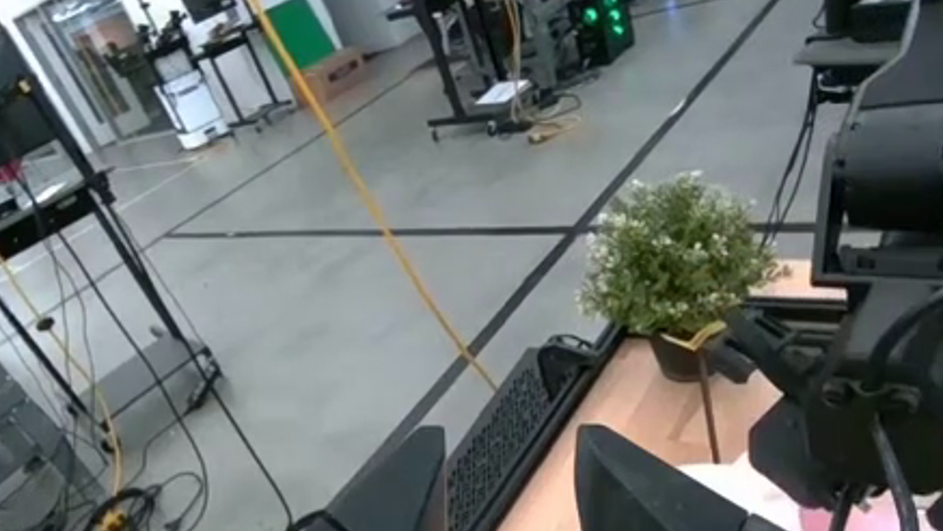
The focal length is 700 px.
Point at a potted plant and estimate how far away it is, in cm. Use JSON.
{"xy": [682, 262], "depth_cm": 64.2}
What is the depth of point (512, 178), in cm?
386.3
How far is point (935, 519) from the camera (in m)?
0.364
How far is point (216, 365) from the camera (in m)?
3.150
